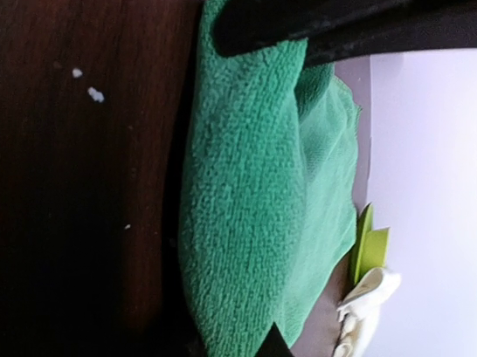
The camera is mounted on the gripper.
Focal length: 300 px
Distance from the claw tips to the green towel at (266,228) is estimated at 4.4 cm.
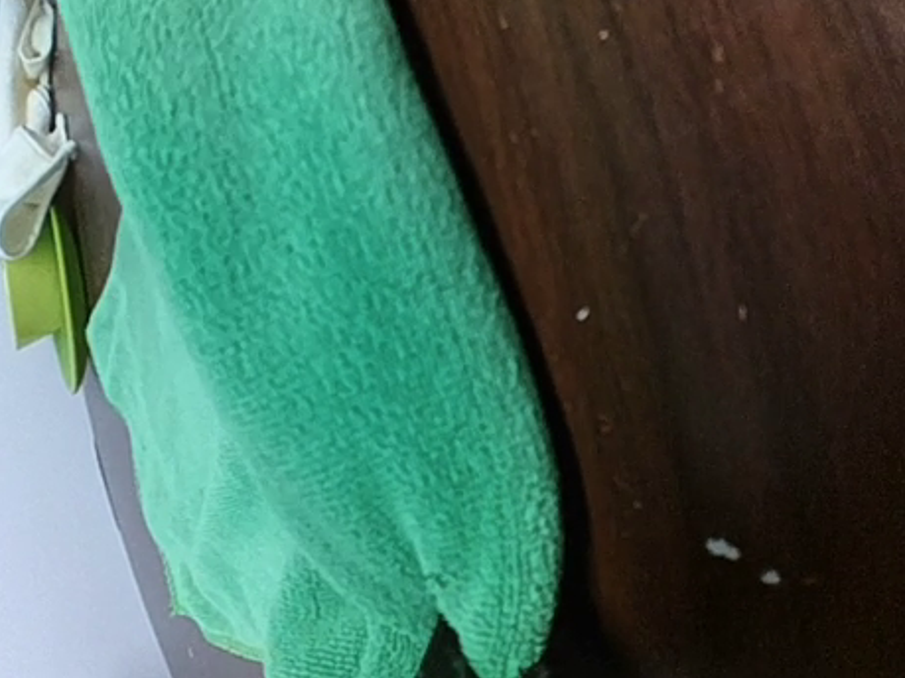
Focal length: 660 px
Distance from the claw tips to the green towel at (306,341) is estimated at 5.4 cm.
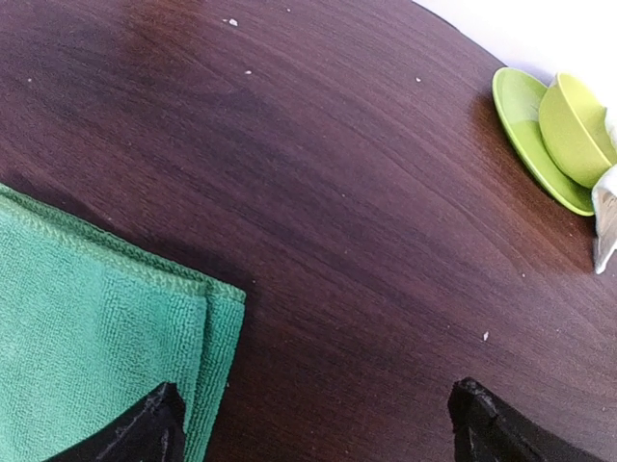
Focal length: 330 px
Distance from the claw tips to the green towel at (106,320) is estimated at 8.0 cm.
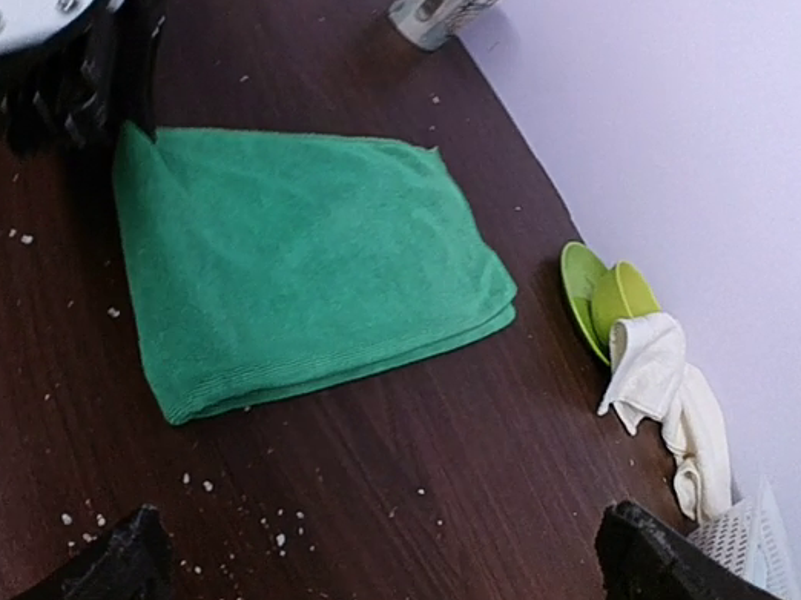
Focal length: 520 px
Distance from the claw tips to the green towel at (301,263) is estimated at 18.9 cm.
